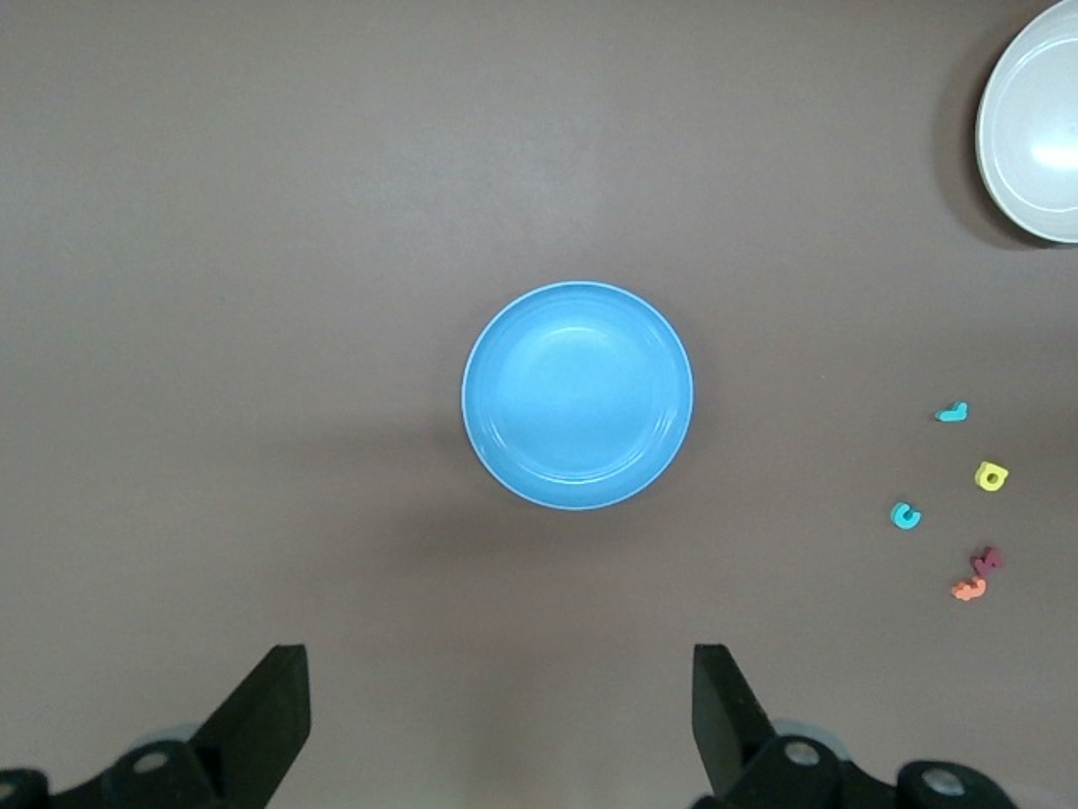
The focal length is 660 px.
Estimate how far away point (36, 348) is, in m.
0.545
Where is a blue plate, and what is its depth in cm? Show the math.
Location: (578, 375)
Endpoints: (462, 395), (691, 395)
Apparent size = 691 - 462 = 229 px
True size ≈ 19.6 cm
Depth = focal length · true size / apparent size = 660 · 19.6 / 229 = 56.5 cm
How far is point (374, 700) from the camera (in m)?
0.624
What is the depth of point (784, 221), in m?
0.562
